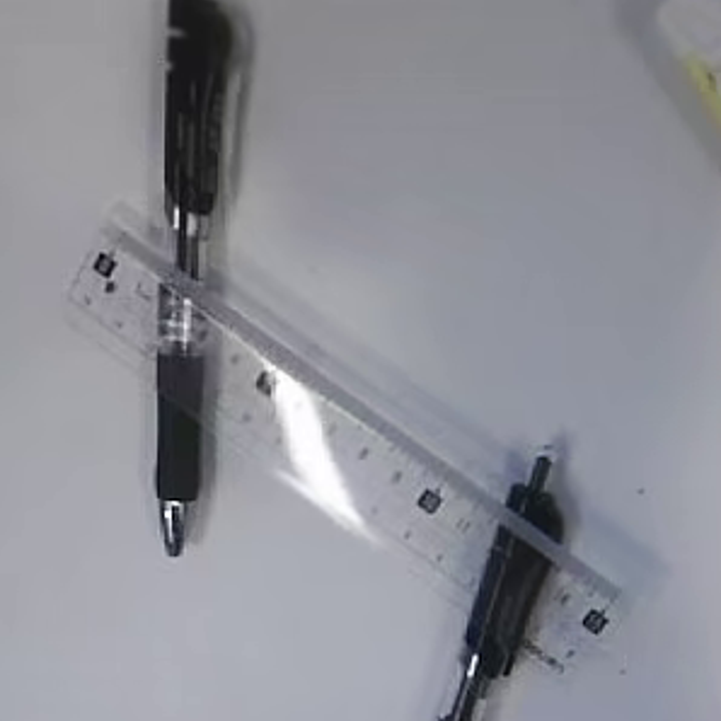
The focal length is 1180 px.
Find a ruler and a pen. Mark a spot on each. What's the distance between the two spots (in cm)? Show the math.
Ruler: pixel (293, 410), depth ~ 29.4 cm
Pen: pixel (514, 567), depth ~ 28.9 cm
Difference in the image plane ~ 6.7 cm
Depth difference = 29.4 - 28.9 = 0.5 cm
Total distance = sqrt(difference in the image plane**2 + depth difference**2) = sqrt(6.7**2 + 0.5**2) = 6.7 cm
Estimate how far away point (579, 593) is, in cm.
28.9
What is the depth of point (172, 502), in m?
0.310
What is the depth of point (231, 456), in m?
0.313
